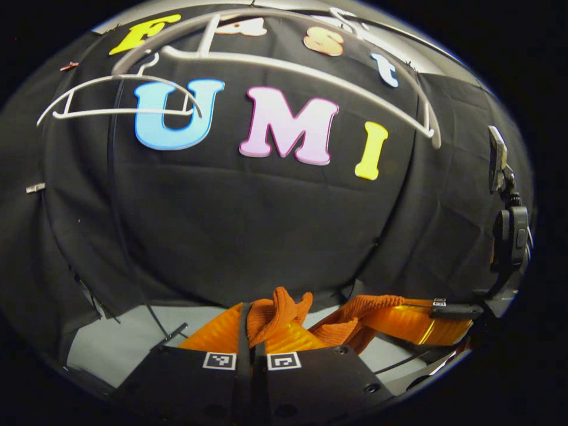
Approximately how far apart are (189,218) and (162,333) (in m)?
0.88

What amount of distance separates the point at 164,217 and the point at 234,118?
0.47 metres

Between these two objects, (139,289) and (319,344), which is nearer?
(319,344)

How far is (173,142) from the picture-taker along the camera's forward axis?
0.49m

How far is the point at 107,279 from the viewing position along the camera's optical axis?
60.1cm

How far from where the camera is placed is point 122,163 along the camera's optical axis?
1.480 feet

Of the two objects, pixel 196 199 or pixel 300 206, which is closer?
pixel 196 199

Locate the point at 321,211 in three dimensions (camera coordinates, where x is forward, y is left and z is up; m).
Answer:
(0.763, -0.154, 0.007)

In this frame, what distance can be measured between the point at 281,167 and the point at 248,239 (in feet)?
1.10

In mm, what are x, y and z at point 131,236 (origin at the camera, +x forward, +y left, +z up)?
(563, 598, -108)

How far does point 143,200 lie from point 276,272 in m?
0.67

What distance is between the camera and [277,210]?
0.70 m

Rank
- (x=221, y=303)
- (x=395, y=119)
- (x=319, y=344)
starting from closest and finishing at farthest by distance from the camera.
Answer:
(x=319, y=344) → (x=395, y=119) → (x=221, y=303)

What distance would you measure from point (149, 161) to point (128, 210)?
23.1 cm

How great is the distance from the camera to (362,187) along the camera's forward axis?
782 mm

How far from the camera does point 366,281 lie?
1047mm

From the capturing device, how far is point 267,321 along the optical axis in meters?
0.10

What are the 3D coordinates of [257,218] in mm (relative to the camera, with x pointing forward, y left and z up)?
(689, 96, -23)

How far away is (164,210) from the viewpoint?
0.57 metres

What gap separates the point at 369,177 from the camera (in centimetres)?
77.6

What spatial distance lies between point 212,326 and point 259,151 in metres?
0.59

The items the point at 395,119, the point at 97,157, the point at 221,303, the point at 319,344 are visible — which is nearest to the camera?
the point at 319,344
